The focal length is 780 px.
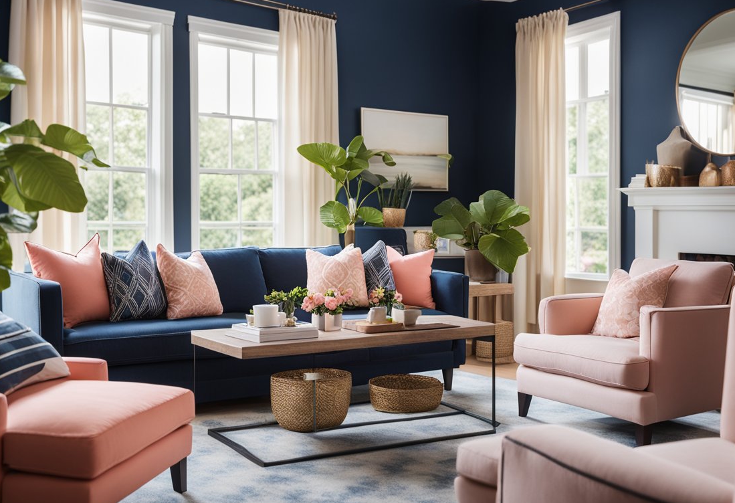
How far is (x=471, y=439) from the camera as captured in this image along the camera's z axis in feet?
12.4

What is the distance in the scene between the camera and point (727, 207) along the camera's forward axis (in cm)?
518

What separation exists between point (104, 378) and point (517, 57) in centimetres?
472

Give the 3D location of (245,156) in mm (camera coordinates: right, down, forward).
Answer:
(-925, -720, 5871)

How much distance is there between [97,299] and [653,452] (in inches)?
124

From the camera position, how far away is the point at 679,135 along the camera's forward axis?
5.51m

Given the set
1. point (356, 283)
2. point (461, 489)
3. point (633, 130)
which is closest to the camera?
point (461, 489)

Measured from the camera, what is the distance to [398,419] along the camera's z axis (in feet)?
13.4

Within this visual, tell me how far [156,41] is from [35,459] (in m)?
3.74

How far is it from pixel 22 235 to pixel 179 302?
3.68ft

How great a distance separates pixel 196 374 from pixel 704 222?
3.52 meters

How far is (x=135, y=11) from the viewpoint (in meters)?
5.23

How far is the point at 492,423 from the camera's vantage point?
13.0ft

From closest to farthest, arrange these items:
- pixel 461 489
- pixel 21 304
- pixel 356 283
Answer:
pixel 461 489
pixel 21 304
pixel 356 283

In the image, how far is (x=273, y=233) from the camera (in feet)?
19.8

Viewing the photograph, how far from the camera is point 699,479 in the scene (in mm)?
1546

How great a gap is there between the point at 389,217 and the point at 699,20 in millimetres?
2603

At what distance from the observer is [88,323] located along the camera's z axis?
13.8 ft

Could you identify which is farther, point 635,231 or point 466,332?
point 635,231

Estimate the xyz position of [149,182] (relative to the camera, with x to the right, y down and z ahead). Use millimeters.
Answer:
(-1530, -481, 5443)

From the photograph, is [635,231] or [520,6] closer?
[635,231]

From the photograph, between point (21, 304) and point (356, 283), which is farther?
point (356, 283)

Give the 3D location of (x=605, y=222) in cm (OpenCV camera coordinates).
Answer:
(189, -23, 623)
